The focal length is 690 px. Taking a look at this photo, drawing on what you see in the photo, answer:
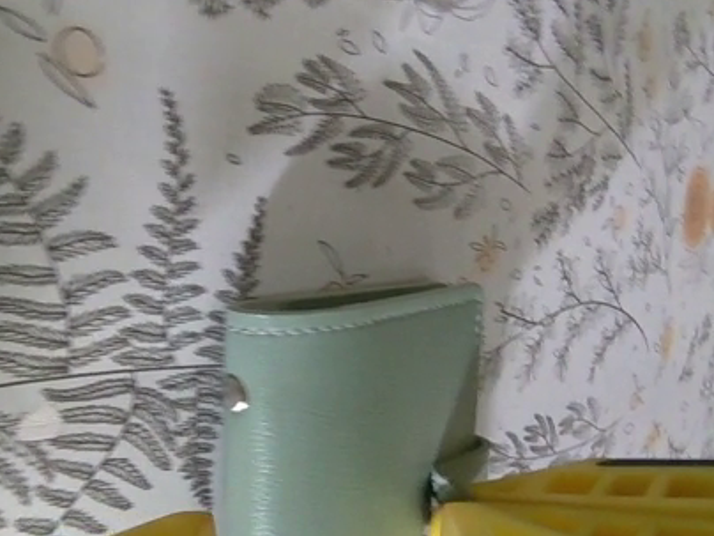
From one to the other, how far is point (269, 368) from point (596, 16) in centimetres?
17.9

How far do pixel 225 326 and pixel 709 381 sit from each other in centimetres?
35.6

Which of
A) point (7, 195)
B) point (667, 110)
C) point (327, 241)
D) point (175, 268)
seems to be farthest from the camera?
point (667, 110)

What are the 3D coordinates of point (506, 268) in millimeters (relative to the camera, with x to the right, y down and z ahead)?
(45, 0, 210)

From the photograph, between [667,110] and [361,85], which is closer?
[361,85]

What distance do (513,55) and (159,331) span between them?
133 mm

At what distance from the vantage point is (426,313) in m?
0.150

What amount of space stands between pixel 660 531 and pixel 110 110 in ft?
0.390

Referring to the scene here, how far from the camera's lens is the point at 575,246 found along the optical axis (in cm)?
24.5

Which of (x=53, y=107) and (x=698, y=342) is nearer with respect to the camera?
(x=53, y=107)

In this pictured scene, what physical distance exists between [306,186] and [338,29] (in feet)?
0.111

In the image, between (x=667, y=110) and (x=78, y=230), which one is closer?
(x=78, y=230)

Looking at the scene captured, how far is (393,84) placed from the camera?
161 millimetres

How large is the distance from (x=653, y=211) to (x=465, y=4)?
0.524ft

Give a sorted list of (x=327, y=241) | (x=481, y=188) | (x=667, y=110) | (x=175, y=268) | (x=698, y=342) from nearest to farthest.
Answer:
1. (x=175, y=268)
2. (x=327, y=241)
3. (x=481, y=188)
4. (x=667, y=110)
5. (x=698, y=342)

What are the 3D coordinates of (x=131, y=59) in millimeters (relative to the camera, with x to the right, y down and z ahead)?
(-37, -34, 110)

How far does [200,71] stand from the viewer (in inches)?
4.76

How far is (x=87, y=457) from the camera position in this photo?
0.366 feet

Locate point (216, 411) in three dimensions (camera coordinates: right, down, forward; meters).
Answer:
(-0.027, 0.028, 0.132)

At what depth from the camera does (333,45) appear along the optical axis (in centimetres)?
14.5

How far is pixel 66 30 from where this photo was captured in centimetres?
10.2

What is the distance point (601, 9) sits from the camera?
239 millimetres

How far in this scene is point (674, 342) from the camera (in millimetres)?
343
